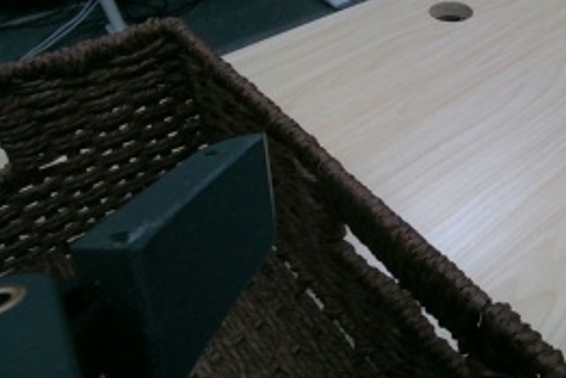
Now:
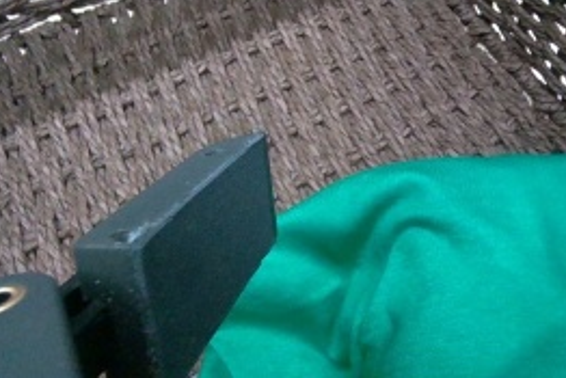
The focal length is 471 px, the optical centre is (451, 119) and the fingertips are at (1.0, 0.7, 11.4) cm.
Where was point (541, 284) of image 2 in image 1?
out of view
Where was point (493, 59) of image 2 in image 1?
[320, 304]
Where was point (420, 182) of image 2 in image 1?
out of view
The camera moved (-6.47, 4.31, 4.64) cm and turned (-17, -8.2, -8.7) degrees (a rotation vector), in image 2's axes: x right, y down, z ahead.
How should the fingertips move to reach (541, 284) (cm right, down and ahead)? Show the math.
In image 1: out of view, so can't triangulate
Depth by eye ≈ 12.9 cm
Right of the camera = (x − centre x) × depth / focal length = (541 − 451) × 12.9 / 471 = 2.5 cm
Down from the camera = (y − centre y) × depth / focal length = (284 − 119) × 12.9 / 471 = 4.5 cm
From the fingertips = (right, down, depth) − fingertips = (2.5, 4.5, 12.9) − (1.0, 0.7, 11.4) = (1.5, 3.8, 1.5) cm
Is that point where the fingertips would close? no
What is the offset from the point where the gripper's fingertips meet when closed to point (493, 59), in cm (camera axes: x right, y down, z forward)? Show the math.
In image 1: (320, 304)
Lens distortion: small
With the camera's turn undone = (320, 304) rotated by (17, 8.2, 8.7) degrees = (382, 138)
Disparity in x = 382 − 493 = -111 px
Pixels from centre = 382 − 451 = -69 px
Depth = (focal length × move right − pixels from centre × move ahead) / disparity = (471 × (-6.47) − (-69) × 4.64) / (-111) = (-3047.37 − (-320.16)) / (-111) = -2727.21 / (-111) = 24.6 cm
Right of the camera = (x − centre x) × depth / focal length = (493 − 451) × 24.6 / 471 = 2.2 cm
Down from the camera = (y − centre y) × depth / focal length = (59 − 119) × 24.6 / 471 = -3.1 cm
From the fingertips = (right, down, depth) − fingertips = (2.2, -3.1, 24.6) − (1.0, 0.7, 11.4) = (1.2, -3.8, 13.2) cm
Is that point where the fingertips would close? no
